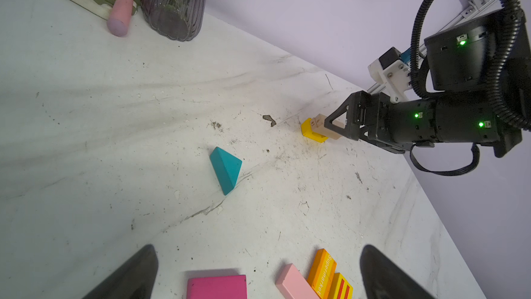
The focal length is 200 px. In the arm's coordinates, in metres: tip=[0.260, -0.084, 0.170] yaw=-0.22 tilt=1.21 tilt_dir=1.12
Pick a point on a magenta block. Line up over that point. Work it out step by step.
Magenta block: at (216, 295)
Going straight down, the gripper lands at: (176, 290)
Gap right in the picture ≈ 0.037 m
Gap up in the picture ≈ -0.003 m
Picture right, in the arm's axes = (cos(yaw), sin(yaw)) = (cos(-0.22), sin(-0.22)) = (0.976, -0.218)
Picture up, in the arm's axes = (-sin(yaw), cos(yaw)) = (0.218, 0.976)
Move = gap right × picture right + gap up × picture up = 0.037 × (0.976, -0.218) + (-0.003) × (0.218, 0.976) = (0.035, -0.011) m
Goal = tip + move = (0.260, -0.084) + (0.035, -0.011) = (0.295, -0.095) m
Distance to move = √(0.035² + (-0.011)²) = 0.037 m
Lined up before moving (within 0.02 m)? 0.037 ≥ 0.02, so no
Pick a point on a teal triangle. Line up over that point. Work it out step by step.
Teal triangle: at (226, 164)
Going straight down, the gripper lands at: (176, 290)
Gap right in the picture ≈ 0.025 m
Gap up in the picture ≈ 0.127 m
Picture right, in the arm's axes = (cos(yaw), sin(yaw)) = (cos(-0.22), sin(-0.22)) = (0.976, -0.218)
Picture up, in the arm's axes = (-sin(yaw), cos(yaw)) = (0.218, 0.976)
Move = gap right × picture right + gap up × picture up = 0.025 × (0.976, -0.218) + 0.127 × (0.218, 0.976) = (0.052, 0.119) m
Goal = tip + move = (0.260, -0.084) + (0.052, 0.119) = (0.312, 0.035) m
Distance to move = √(0.052² + 0.119²) = 0.130 m
Lined up before moving (within 0.02 m)? 0.130 ≥ 0.02, so no
